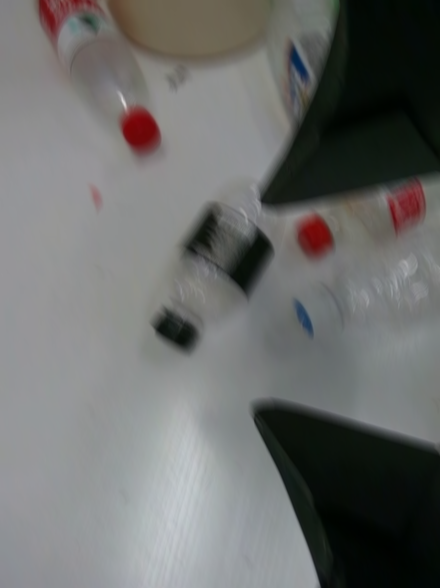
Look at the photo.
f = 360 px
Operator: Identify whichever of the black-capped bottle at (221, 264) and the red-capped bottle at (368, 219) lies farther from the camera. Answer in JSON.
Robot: {"value": "red-capped bottle"}
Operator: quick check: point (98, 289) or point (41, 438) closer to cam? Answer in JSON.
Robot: {"value": "point (41, 438)"}
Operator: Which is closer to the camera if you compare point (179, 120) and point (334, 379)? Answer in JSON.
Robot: {"value": "point (334, 379)"}
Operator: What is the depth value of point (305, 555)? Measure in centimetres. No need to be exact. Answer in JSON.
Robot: {"value_cm": 24}
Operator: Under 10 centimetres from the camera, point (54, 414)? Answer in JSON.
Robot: {"value": false}
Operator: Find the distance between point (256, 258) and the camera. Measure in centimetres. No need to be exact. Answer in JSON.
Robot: {"value_cm": 26}
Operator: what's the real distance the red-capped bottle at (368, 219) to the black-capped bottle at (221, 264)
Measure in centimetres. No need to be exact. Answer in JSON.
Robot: {"value_cm": 13}
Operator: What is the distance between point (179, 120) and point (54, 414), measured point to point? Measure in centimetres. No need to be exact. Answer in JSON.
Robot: {"value_cm": 30}
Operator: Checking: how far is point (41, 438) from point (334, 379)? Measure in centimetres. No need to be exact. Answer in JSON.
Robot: {"value_cm": 22}
